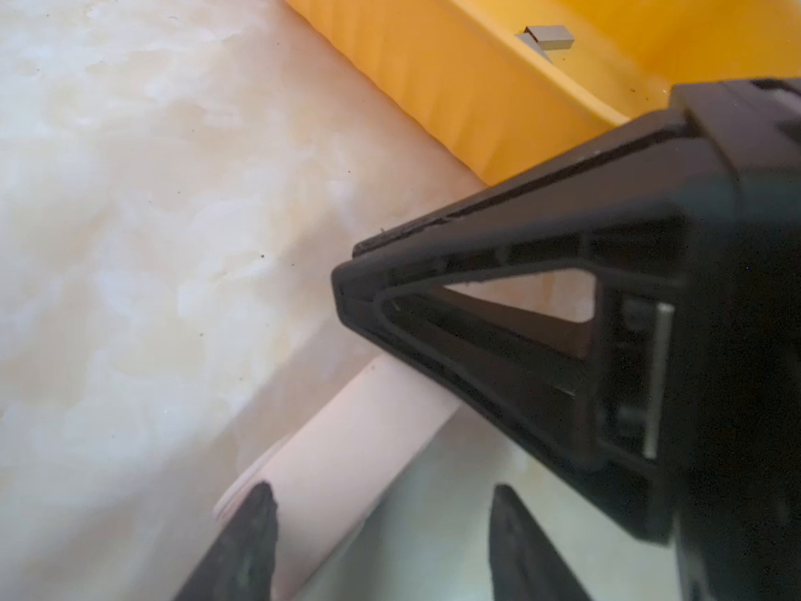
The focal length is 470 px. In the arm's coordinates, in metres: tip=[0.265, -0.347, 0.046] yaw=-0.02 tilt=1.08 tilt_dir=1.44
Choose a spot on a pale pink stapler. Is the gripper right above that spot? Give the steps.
Pale pink stapler: pixel (351, 455)
Going straight down, the gripper lands at: (365, 520)
Gap right in the image ≈ -0.004 m
Gap up in the image ≈ 0.013 m
Image right, in the arm's axes = (cos(yaw), sin(yaw)) = (cos(-0.02), sin(-0.02)) = (1.000, -0.020)
Image up, in the arm's axes = (-sin(yaw), cos(yaw)) = (0.020, 1.000)
Move = gap right × image right + gap up × image up = -0.004 × (1.000, -0.020) + 0.013 × (0.020, 1.000) = (-0.004, 0.013) m
New position = tip + move = (0.265, -0.347) + (-0.004, 0.013) = (0.261, -0.334) m
Distance to move = √((-0.004)² + 0.013²) = 0.014 m
Lined up (within 0.02 m)? 0.014 < 0.02, so yes
